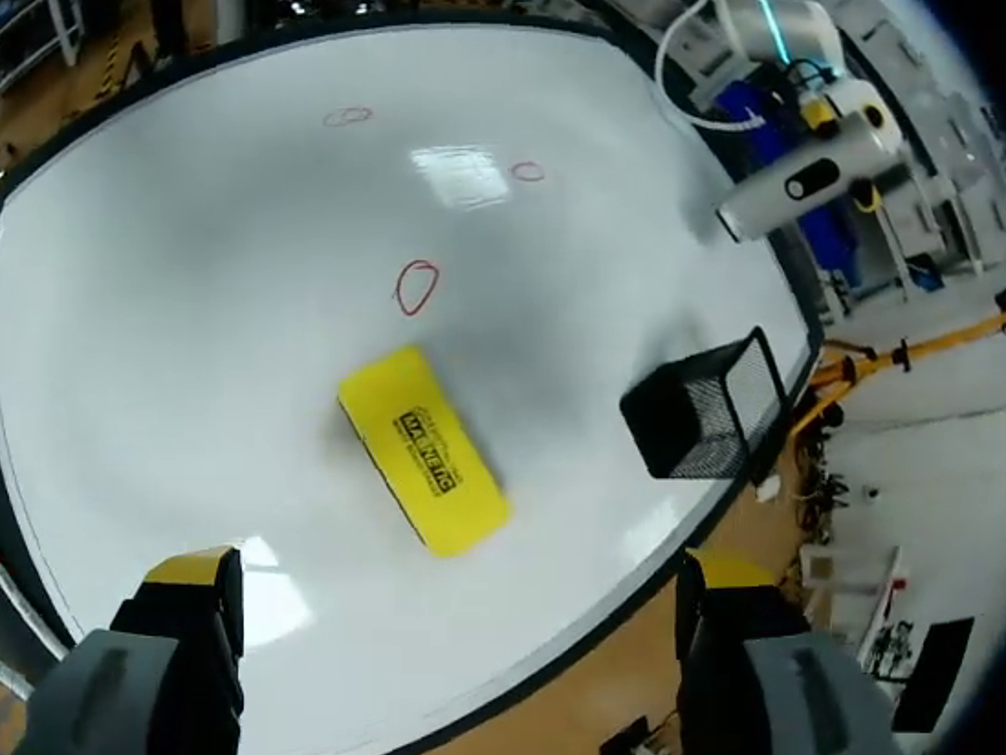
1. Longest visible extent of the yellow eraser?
About 109mm
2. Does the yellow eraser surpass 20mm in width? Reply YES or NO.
YES
